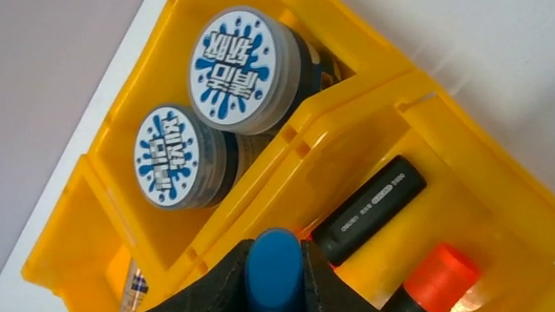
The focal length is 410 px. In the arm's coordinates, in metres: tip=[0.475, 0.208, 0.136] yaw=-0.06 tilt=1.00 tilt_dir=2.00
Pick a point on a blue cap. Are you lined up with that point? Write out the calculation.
Blue cap: at (274, 290)
Where the gripper would land if lowered straight down: (397, 226)
Offset right in the image ~ 0.021 m (measured parallel to the ground, though from here the point appears left of the landing spot)
Offset up in the image ~ -0.006 m
Image right, in the arm's axes = (cos(yaw), sin(yaw)) = (cos(-0.06), sin(-0.06)) = (0.998, -0.060)
Image up, in the arm's axes = (-sin(yaw), cos(yaw)) = (0.060, 0.998)
Move = offset right * image right + offset up * image up = 0.021 * (0.998, -0.060) + (-0.006) * (0.060, 0.998) = (0.021, -0.007) m
Target = tip + move = (0.475, 0.208) + (0.021, -0.007) = (0.496, 0.201) m
Distance to move = sqrt(0.021**2 + (-0.007)**2) = 0.022 m
Lined up (within 0.02 m)? 0.022 >= 0.02, so no
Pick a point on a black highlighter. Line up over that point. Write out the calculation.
Black highlighter: at (367, 211)
Where the gripper would land if lowered straight down: (397, 226)
Offset right in the image ~ -0.012 m
Offset up in the image ~ 0.009 m
Image right, in the arm's axes = (cos(yaw), sin(yaw)) = (cos(-0.06), sin(-0.06)) = (0.998, -0.060)
Image up, in the arm's axes = (-sin(yaw), cos(yaw)) = (0.060, 0.998)
Move = offset right * image right + offset up * image up = -0.012 * (0.998, -0.060) + 0.009 * (0.060, 0.998) = (-0.011, 0.010) m
Target = tip + move = (0.475, 0.208) + (-0.011, 0.010) = (0.464, 0.218) m
Distance to move = sqrt((-0.011)**2 + 0.010**2) = 0.015 m
Already lined up (within 0.02 m)? 0.015 < 0.02, so yes
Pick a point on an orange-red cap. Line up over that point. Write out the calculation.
Orange-red cap: at (441, 276)
Where the gripper would land if lowered straight down: (397, 226)
Offset right in the image ~ 0.030 m
Offset up in the image ~ -0.022 m
Image right, in the arm's axes = (cos(yaw), sin(yaw)) = (cos(-0.06), sin(-0.06)) = (0.998, -0.060)
Image up, in the arm's axes = (-sin(yaw), cos(yaw)) = (0.060, 0.998)
Move = offset right * image right + offset up * image up = 0.030 * (0.998, -0.060) + (-0.022) * (0.060, 0.998) = (0.029, -0.024) m
Target = tip + move = (0.475, 0.208) + (0.029, -0.024) = (0.504, 0.184) m
Distance to move = sqrt(0.029**2 + (-0.024)**2) = 0.038 m
Already lined up (within 0.02 m)? 0.038 >= 0.02, so no
